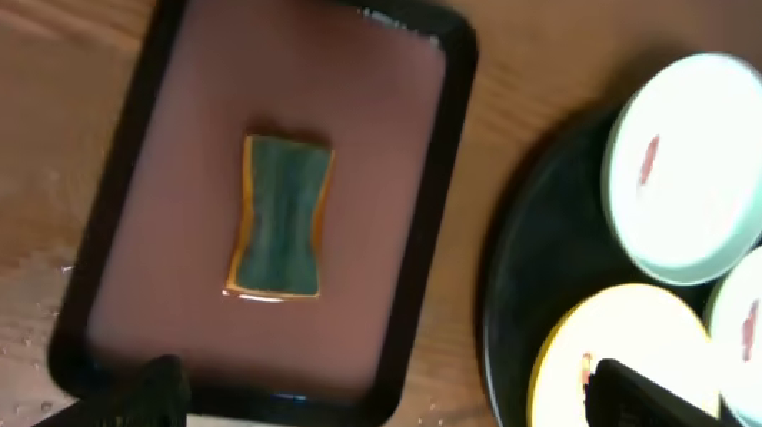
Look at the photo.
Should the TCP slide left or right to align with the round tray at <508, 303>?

Right

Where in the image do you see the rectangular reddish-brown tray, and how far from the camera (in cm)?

<156, 174>, 27.1 cm

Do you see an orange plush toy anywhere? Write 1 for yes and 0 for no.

0

